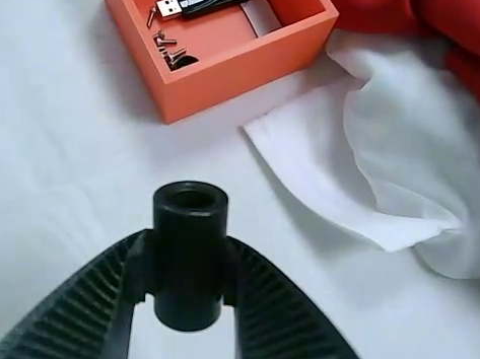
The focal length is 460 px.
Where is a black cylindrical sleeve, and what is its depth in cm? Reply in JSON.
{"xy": [191, 217], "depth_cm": 11.9}
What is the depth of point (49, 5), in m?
0.290
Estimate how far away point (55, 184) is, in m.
0.256
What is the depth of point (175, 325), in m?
0.135
